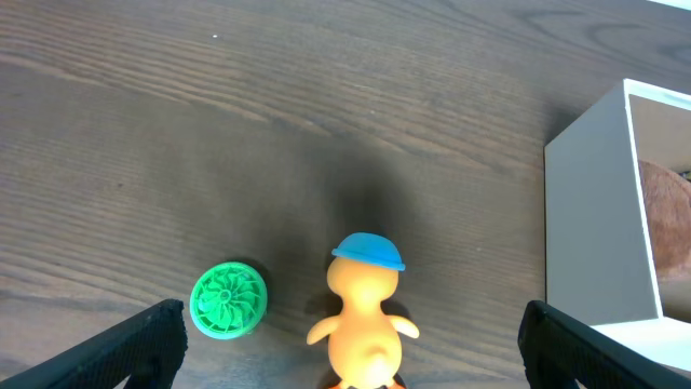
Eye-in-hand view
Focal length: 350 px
With only rightward moves allowed in the camera's view, which of the brown plush or the duck should be moved to close the gap between them? -> the duck
If the camera rolled a full turn around its lens axis, which side of the image would the brown plush be on, left or right? -> right
